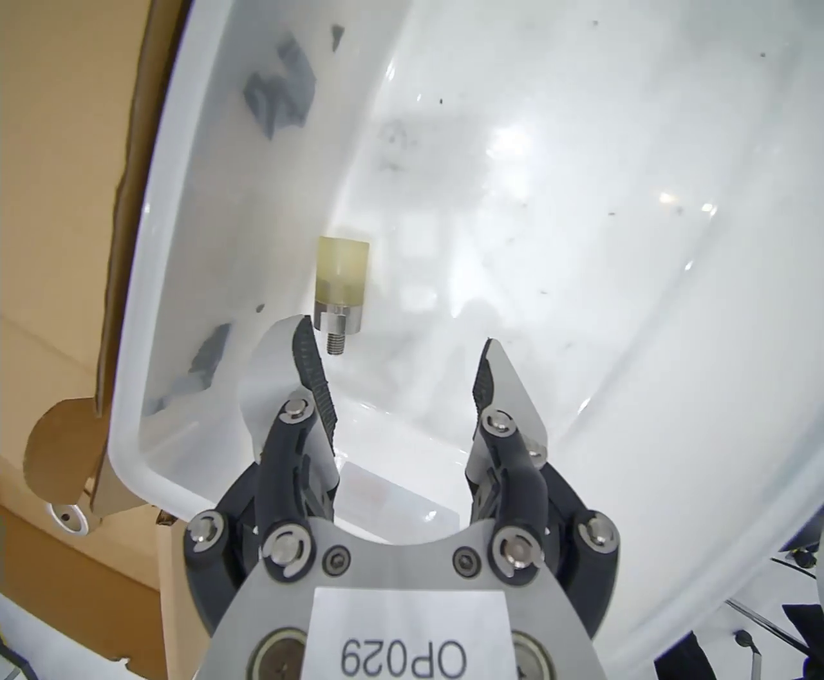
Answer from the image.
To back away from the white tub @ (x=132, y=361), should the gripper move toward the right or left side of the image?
Right.
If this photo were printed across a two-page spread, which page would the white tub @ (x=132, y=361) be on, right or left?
Left.
